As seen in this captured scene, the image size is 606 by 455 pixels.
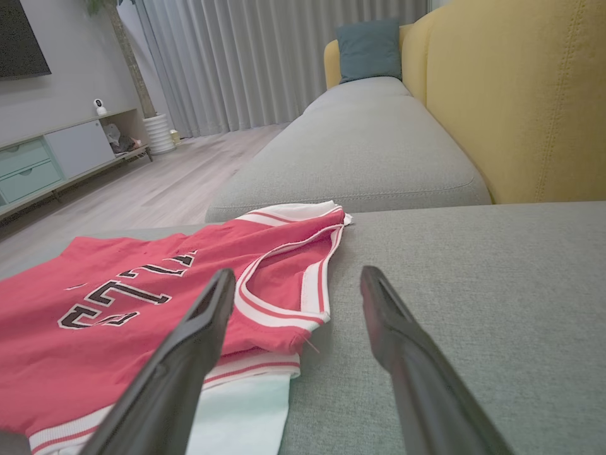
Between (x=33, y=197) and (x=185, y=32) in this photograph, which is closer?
(x=33, y=197)

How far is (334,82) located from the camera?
2.631m

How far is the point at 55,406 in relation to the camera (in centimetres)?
17.7

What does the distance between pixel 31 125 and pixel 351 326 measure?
303.3cm

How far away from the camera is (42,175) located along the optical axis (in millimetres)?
2013

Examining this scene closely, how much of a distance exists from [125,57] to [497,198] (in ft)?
11.778

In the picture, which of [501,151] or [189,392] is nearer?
[189,392]

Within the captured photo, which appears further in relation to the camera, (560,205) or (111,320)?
(560,205)

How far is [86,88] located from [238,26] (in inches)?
64.12

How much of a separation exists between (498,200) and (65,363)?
2.068ft

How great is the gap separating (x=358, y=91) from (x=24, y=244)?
2015 mm

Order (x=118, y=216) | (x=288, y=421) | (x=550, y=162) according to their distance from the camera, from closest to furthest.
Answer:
(x=288, y=421) → (x=550, y=162) → (x=118, y=216)

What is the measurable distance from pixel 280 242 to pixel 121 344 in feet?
0.533

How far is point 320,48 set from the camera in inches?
130.83

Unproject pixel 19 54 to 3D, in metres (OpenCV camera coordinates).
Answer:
(-2.021, -1.245, 2.165)

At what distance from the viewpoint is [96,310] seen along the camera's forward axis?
0.253 metres

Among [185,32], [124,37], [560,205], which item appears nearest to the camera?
[560,205]

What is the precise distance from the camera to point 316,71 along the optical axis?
11.246 ft

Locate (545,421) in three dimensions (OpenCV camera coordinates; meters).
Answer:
(0.118, 0.094, 0.143)

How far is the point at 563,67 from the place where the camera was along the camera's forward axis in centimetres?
39.5

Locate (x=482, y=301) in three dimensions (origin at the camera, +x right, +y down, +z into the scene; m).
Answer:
(0.126, 0.052, 0.217)

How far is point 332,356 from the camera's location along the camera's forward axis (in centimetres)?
19.6

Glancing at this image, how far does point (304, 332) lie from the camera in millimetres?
186
